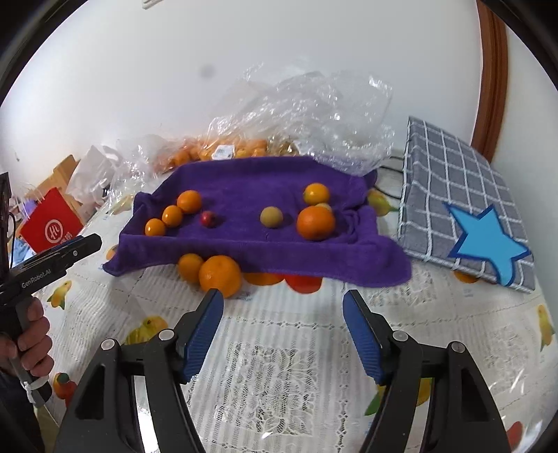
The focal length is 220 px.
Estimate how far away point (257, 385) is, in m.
0.142
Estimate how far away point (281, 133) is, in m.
0.400
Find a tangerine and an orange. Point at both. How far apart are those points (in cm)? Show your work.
Tangerine: pixel (188, 202), depth ≈ 29.4 cm
Orange: pixel (219, 273), depth ≈ 19.0 cm
Gap across the image ≈ 11.7 cm
Depth gap = 29.4 - 19.0 = 10.4 cm
Total distance = √(gap across the image² + depth gap²) = √(11.7² + 10.4²) = 15.7 cm
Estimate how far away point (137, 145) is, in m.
0.343
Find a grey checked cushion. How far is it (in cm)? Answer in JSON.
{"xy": [442, 169], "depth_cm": 27.7}
